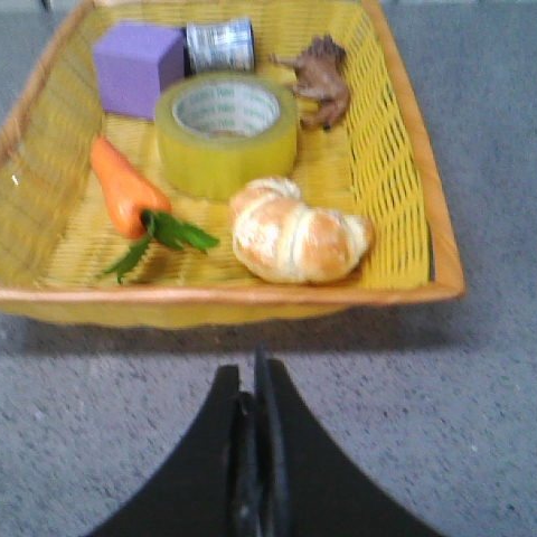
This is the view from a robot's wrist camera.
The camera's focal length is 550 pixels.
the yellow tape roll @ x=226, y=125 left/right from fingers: left 19 mm
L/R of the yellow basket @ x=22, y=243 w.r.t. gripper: left
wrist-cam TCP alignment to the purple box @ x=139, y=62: left 89 mm, up 60 mm
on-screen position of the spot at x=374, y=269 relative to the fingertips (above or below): above
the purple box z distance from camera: 450 mm
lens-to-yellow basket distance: 361 mm
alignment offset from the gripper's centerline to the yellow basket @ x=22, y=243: left 147 mm, down 48 mm
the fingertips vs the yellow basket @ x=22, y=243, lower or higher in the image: lower
